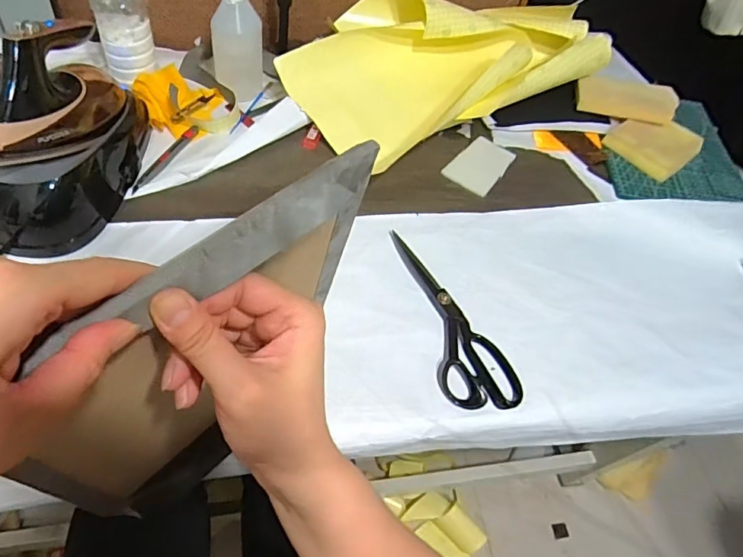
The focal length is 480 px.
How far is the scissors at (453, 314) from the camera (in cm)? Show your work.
Edge pixels: (391, 239), (523, 390)
Physical span across the view ~ 23.8 cm
Span in pixels = sqrt((523 - 391)**2 + (390 - 239)**2) = 201 px
Depth = focal length * physical span / span in pixels = 480 * 23.8 / 201 = 56.8 cm
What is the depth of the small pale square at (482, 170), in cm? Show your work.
Edge pixels: (493, 142), (462, 187)
Physical span across the view ~ 8.4 cm
Span in pixels = sqrt((493 - 462)**2 + (187 - 142)**2) = 55 px
Depth = focal length * physical span / span in pixels = 480 * 8.4 / 55 = 73.3 cm
